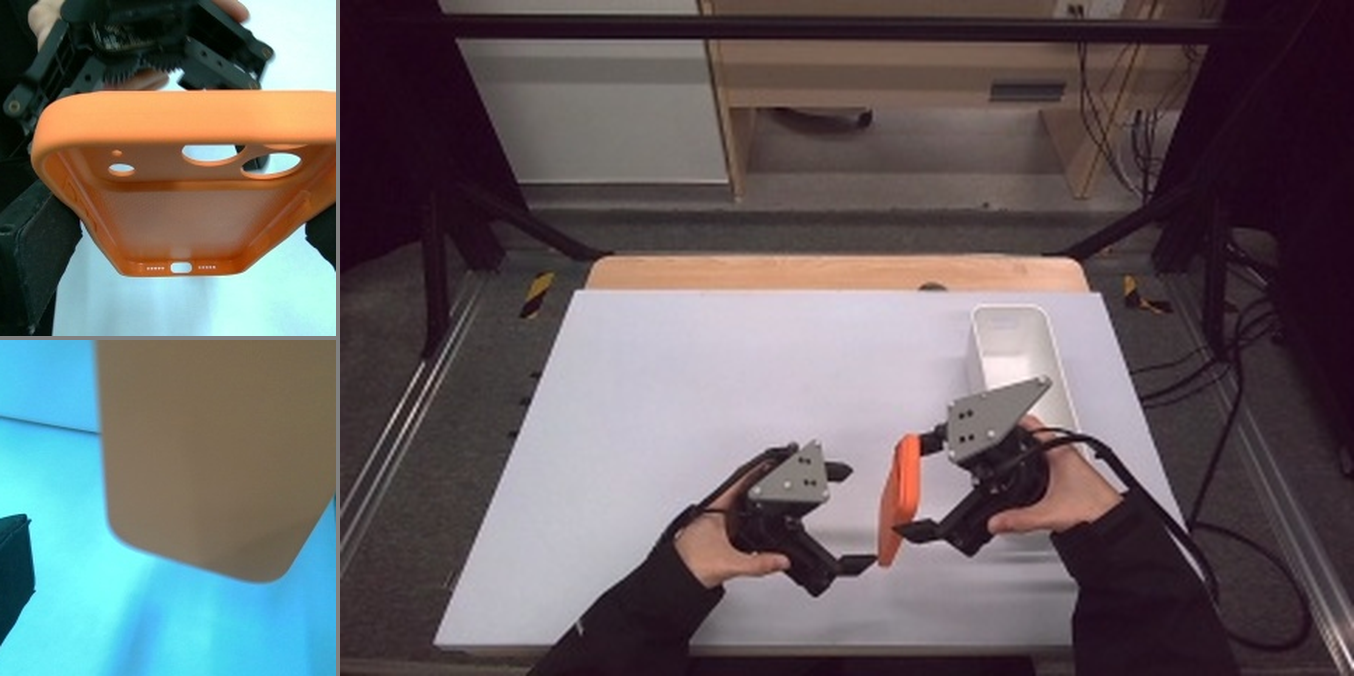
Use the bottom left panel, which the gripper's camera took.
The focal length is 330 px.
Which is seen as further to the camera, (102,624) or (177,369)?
(102,624)

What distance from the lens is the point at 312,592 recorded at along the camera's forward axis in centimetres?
19.7

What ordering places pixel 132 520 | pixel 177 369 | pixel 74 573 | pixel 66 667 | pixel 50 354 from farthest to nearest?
pixel 50 354, pixel 74 573, pixel 66 667, pixel 132 520, pixel 177 369

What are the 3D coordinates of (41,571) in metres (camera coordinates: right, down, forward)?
(-0.077, 0.039, 0.194)

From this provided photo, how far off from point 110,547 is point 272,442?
0.488 feet

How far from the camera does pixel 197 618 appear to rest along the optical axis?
0.601ft

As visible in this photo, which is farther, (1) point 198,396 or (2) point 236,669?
(2) point 236,669

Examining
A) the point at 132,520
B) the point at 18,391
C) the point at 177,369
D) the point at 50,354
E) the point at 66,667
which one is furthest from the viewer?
the point at 18,391

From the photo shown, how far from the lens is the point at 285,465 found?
0.270 ft

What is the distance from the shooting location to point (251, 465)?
0.307 ft

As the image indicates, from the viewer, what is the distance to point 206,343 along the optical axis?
78 millimetres

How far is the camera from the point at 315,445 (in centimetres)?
8.4

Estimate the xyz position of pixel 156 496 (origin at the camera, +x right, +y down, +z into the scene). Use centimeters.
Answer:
(-0.4, -0.4, 11.5)

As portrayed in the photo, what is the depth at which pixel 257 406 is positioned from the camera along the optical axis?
8.0 centimetres

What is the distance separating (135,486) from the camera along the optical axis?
115 mm

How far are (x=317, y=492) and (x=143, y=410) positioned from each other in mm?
56

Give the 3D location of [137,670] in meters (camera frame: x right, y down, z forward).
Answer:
(-0.016, 0.082, 0.164)

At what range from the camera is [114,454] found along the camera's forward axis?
10.8cm

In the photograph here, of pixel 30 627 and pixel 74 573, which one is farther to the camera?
pixel 74 573

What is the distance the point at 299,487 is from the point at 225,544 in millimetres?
37

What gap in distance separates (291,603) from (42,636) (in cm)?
14.1

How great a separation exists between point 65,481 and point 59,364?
0.082 metres

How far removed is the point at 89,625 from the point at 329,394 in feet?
0.515
